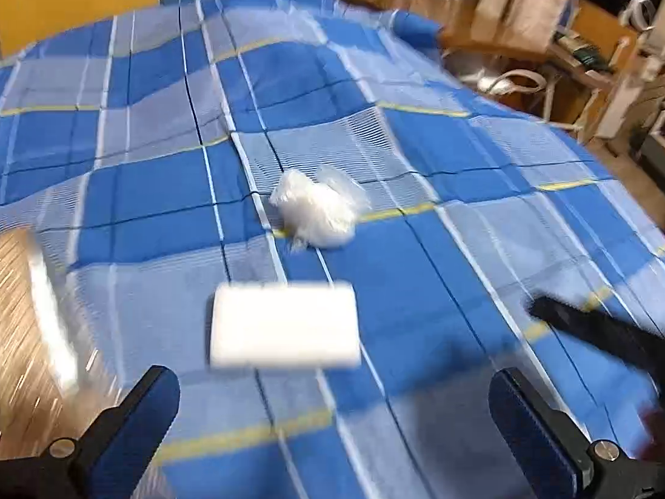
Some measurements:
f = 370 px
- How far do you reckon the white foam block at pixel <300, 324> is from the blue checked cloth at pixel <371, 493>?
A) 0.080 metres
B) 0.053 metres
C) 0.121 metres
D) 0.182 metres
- C) 0.121 metres
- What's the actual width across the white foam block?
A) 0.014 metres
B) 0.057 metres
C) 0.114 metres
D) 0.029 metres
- B) 0.057 metres
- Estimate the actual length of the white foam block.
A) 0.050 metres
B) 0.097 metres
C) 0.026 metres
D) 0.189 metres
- B) 0.097 metres
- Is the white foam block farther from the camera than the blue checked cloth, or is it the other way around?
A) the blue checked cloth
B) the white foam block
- B) the white foam block
